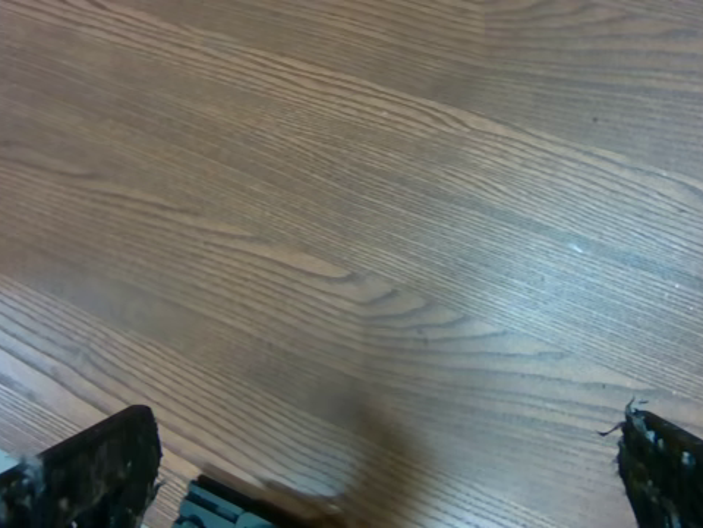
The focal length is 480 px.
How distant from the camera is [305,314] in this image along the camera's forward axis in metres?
0.408

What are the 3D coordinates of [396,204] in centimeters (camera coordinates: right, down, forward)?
(3.9, -5.0, 40.2)

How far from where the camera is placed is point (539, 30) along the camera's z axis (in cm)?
39.1

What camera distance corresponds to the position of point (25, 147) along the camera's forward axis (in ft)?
1.624

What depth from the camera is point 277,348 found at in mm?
410

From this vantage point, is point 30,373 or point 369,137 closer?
point 369,137

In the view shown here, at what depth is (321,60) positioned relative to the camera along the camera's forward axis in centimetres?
43.4

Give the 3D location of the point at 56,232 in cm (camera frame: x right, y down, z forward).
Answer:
(-27.9, -3.0, 47.5)

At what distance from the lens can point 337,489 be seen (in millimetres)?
384

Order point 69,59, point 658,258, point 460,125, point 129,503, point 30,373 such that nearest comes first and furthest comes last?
point 129,503 < point 658,258 < point 460,125 < point 30,373 < point 69,59

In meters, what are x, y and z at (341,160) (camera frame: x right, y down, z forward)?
(-0.007, -0.090, 0.417)

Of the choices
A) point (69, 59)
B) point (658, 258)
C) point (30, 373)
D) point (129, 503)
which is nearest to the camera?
point (129, 503)

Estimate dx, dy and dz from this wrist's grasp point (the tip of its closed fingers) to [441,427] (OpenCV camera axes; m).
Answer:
(0.064, 0.096, 0.277)

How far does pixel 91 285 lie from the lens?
45.9 cm

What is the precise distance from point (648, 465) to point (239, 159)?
41.2 centimetres

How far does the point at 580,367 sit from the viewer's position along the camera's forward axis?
1.157 feet

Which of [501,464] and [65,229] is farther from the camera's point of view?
[65,229]

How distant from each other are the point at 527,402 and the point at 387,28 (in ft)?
1.118

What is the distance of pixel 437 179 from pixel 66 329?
363 mm

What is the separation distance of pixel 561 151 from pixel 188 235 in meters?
0.331

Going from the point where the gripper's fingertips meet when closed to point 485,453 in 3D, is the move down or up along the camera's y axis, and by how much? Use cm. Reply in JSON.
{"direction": "down", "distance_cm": 11.4}

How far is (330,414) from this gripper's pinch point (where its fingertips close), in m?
0.312

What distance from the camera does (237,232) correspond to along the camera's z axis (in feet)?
1.417

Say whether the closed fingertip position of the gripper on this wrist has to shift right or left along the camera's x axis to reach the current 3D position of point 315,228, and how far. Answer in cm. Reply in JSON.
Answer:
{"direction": "left", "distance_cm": 3.7}

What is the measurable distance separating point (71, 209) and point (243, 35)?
9.13 inches

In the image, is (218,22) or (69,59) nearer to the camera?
(218,22)

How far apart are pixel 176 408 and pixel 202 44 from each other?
0.335 meters
